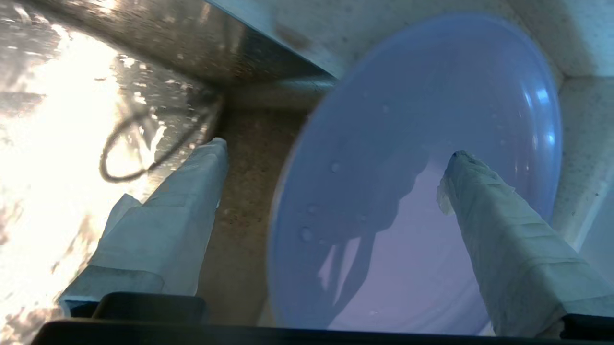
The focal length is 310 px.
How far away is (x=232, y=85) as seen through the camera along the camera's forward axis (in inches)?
10.65

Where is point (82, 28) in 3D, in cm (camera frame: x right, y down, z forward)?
(-19.9, -12.9, 27.0)

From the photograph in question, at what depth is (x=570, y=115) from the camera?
21.3 cm

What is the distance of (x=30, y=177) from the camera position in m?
0.28

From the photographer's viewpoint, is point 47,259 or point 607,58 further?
point 47,259

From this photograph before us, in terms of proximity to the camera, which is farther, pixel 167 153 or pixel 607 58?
pixel 167 153

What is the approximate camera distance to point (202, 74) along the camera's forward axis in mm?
281

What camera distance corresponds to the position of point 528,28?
7.40 inches

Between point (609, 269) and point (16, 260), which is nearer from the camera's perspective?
point (609, 269)

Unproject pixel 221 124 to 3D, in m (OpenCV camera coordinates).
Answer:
(-0.090, -0.051, 0.323)

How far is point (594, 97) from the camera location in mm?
207

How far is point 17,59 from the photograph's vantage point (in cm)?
26.0

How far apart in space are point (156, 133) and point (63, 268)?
16.8 cm

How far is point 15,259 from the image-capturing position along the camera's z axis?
0.963ft

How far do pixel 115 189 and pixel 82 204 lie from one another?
3.3 cm

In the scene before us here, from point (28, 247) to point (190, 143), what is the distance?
0.18 meters

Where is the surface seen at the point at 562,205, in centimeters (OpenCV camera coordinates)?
(17.2, 2.2, 20.4)

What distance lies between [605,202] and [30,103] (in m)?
0.45

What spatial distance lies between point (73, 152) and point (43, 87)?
6.1 centimetres

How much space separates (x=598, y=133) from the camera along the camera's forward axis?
20.1cm

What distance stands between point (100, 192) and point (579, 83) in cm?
42.9
